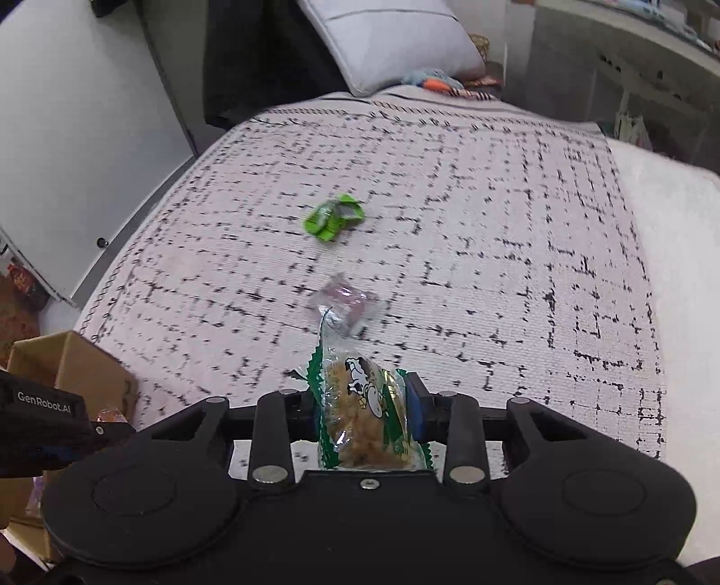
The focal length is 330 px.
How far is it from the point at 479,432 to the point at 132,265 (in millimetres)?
445

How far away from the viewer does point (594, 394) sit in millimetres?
191

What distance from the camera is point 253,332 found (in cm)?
27.8

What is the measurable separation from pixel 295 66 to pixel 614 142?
0.530 metres

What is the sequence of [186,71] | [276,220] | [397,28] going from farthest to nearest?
[186,71], [397,28], [276,220]

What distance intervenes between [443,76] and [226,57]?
0.384 meters

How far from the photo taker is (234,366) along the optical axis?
0.260 metres

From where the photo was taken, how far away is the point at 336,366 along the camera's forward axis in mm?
129

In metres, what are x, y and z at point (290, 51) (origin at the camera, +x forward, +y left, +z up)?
(0.450, 0.135, 0.418)

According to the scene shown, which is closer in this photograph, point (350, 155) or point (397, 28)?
point (350, 155)

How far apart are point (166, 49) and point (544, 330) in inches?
63.23

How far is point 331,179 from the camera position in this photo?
14.91 inches

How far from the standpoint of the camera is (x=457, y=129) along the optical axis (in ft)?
1.359

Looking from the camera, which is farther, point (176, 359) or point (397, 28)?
point (397, 28)

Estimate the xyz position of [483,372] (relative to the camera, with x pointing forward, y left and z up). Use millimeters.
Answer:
(215, -77, -51)

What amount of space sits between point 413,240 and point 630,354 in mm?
217

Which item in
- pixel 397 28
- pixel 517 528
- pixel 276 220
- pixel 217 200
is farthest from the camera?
pixel 397 28

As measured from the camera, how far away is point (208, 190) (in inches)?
16.45

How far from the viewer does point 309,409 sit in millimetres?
94

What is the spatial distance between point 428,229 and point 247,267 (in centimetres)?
18.3

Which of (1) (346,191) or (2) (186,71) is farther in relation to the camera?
(2) (186,71)

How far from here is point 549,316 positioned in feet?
0.753

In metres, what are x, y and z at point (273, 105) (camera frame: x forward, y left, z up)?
(0.540, 0.182, 0.358)
